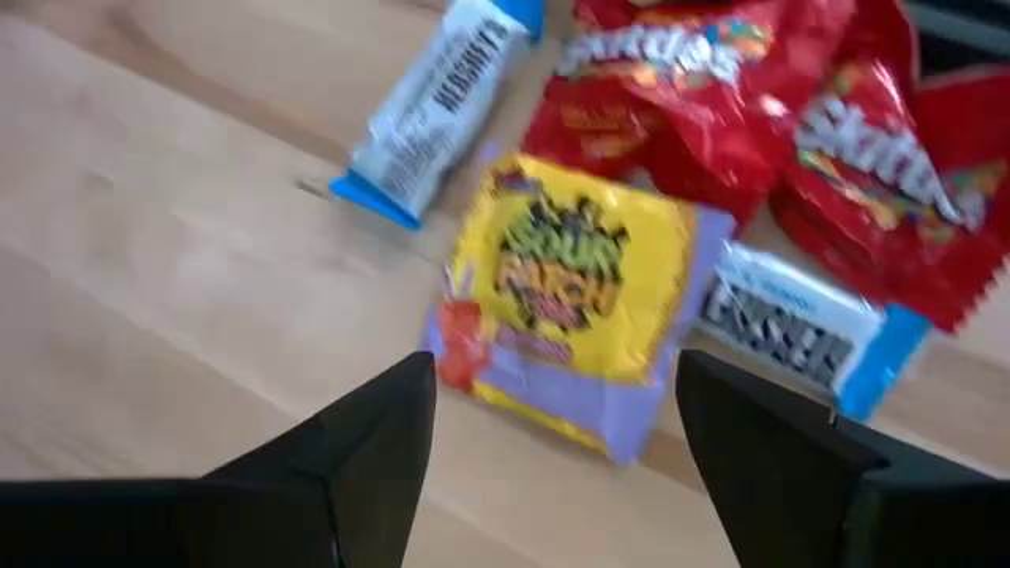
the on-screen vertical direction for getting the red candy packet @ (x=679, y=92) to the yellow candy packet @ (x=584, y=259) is down
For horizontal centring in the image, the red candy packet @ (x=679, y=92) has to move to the left.
